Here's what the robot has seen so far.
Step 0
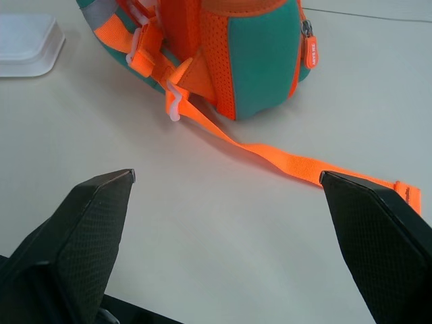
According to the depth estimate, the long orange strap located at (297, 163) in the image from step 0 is 20.3 cm from the camera.
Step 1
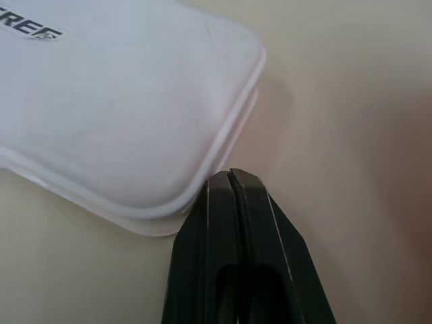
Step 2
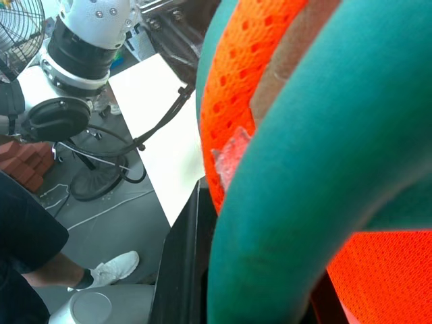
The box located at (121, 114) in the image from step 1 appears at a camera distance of 9.1 cm.
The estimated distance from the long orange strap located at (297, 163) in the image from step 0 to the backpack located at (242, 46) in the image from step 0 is 9.4 cm.
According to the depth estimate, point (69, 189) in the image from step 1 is 8.0 cm from the camera.
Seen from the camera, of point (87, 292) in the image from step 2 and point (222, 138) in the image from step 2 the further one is point (87, 292) in the image from step 2.
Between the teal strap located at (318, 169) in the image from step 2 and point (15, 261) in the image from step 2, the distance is 93.0 cm.
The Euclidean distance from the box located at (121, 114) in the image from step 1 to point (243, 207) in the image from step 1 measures 5.3 cm.
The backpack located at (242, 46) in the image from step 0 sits 16.6 cm from the camera.
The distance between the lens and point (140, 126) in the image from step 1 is 8.9 cm.
